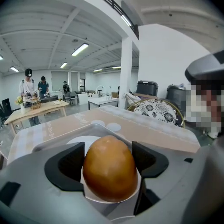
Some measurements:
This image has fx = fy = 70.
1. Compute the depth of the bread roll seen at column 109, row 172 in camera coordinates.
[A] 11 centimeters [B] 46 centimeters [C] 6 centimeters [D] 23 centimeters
[C] 6 centimeters
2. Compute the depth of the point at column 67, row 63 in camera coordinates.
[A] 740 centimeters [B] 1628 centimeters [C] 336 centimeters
[C] 336 centimeters
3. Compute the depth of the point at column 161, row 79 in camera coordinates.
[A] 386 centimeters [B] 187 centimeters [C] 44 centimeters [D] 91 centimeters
[B] 187 centimeters
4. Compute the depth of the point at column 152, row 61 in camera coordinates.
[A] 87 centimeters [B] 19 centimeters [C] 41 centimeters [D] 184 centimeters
[D] 184 centimeters
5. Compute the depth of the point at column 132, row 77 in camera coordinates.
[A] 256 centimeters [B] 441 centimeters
[B] 441 centimeters
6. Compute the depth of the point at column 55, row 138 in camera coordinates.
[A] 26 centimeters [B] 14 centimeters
[B] 14 centimeters
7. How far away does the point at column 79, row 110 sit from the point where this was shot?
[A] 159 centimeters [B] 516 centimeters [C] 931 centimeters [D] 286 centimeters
[D] 286 centimeters
